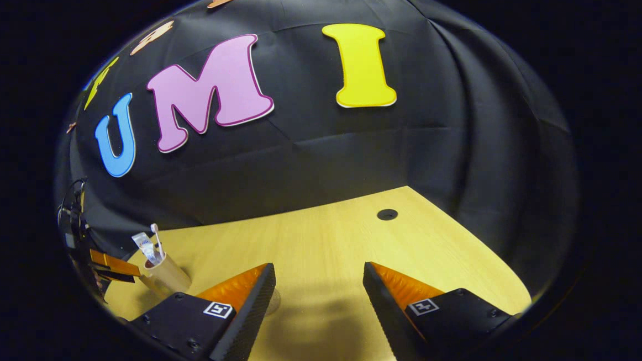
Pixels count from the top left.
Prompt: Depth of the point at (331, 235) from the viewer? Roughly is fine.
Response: 390 millimeters.

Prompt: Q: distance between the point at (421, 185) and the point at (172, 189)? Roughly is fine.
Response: 825 millimeters.

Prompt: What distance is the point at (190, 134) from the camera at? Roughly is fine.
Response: 357 millimeters.

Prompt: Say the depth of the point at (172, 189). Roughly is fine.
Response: 423 millimeters.

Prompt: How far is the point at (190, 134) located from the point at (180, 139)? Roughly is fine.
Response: 38 millimeters.

